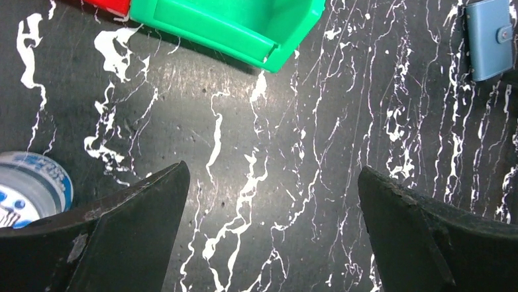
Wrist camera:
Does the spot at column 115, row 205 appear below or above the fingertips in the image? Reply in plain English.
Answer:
The spot at column 115, row 205 appears below the fingertips in the image.
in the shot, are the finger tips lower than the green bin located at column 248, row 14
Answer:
Yes.
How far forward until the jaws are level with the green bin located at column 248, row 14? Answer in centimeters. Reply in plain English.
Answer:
Counting only the direction the gripper points, the green bin located at column 248, row 14 is ahead of the jaw tips by 16.9 centimetres.
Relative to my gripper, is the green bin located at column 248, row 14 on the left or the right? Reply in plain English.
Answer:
From the hand's current position, the green bin located at column 248, row 14 is to the left.
